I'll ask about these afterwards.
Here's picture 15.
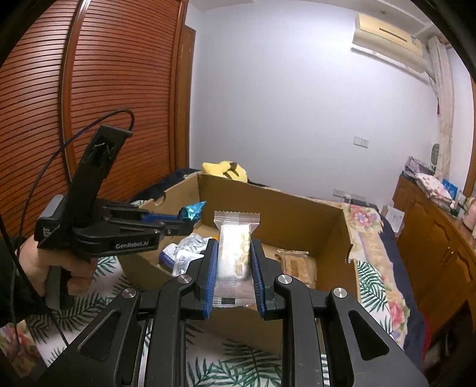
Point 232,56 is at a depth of 1.58m.
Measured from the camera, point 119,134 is 0.11m away.
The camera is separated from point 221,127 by 2.00m.
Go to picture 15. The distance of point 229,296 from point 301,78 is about 1.97m.
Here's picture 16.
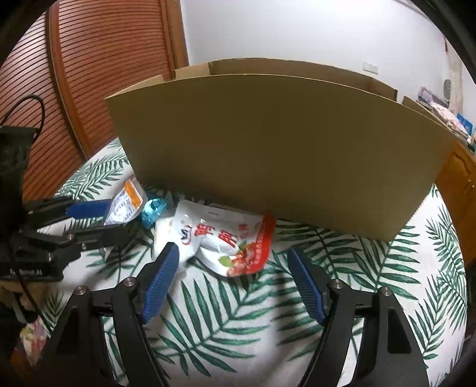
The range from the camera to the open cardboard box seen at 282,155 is 0.12m.
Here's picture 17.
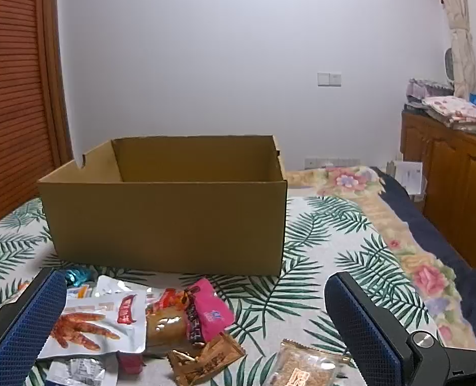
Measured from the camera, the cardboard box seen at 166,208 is 0.33m away.
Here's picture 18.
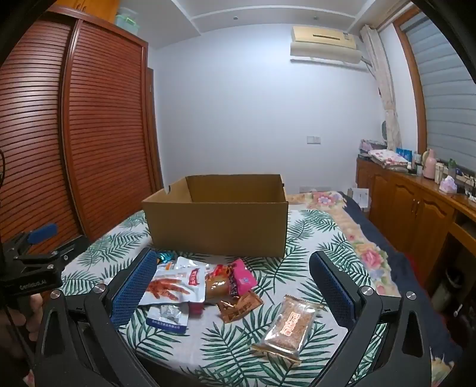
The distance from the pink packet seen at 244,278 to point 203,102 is 2.19m.
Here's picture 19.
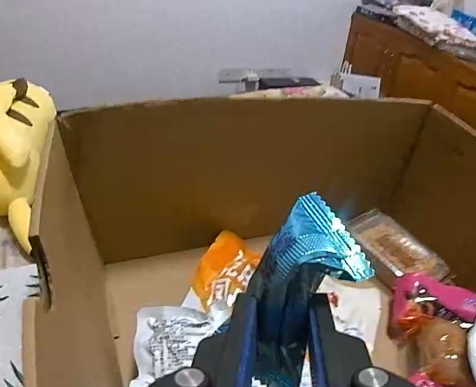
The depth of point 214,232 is 0.30m.
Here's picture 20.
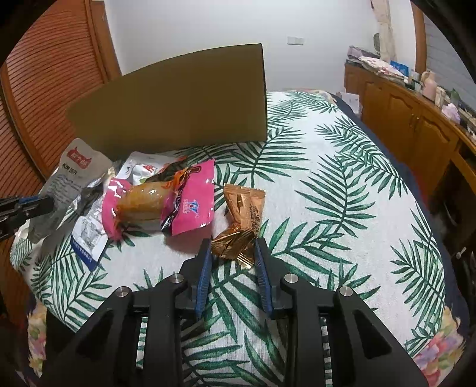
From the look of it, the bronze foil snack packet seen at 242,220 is 0.12m from the camera.
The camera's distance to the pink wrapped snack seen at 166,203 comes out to 0.14m.
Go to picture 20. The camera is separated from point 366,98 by 1.19m.
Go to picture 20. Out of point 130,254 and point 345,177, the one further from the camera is point 345,177.
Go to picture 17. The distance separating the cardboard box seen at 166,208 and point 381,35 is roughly 2.20m.
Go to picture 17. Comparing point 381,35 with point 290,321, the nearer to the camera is point 290,321.
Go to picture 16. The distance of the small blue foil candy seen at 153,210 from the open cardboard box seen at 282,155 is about 0.13m.
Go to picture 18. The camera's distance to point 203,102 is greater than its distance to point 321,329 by 1.82m.
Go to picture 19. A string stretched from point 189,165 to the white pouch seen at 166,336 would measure 0.11m.
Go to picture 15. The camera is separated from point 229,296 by 0.10m.
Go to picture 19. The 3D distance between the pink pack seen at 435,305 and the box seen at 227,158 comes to 0.18m.
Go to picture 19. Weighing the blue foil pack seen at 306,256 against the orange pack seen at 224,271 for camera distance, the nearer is the blue foil pack.
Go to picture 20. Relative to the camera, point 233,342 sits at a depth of 0.08m.
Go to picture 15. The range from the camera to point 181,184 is 0.34m.
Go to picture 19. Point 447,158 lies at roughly 0.29m from the camera.
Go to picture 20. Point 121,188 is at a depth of 0.15m.
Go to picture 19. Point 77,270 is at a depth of 0.18m.
